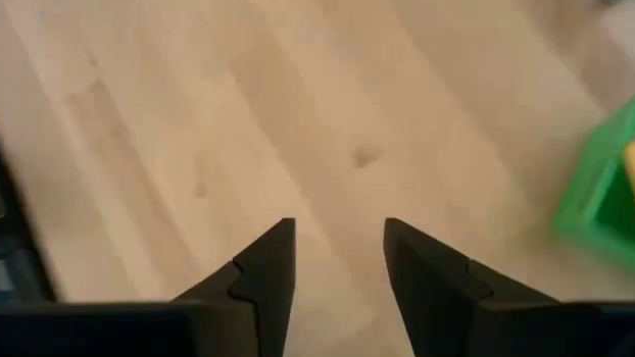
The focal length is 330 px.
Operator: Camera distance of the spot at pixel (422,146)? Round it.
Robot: Approximately 10 inches.
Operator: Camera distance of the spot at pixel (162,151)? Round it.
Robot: Approximately 10 inches.
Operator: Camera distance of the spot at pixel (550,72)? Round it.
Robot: Approximately 10 inches.
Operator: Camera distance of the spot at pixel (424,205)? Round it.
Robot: Approximately 10 inches.
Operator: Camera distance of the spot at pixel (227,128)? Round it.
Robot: Approximately 10 inches.
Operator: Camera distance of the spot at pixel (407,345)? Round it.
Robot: Approximately 9 inches.
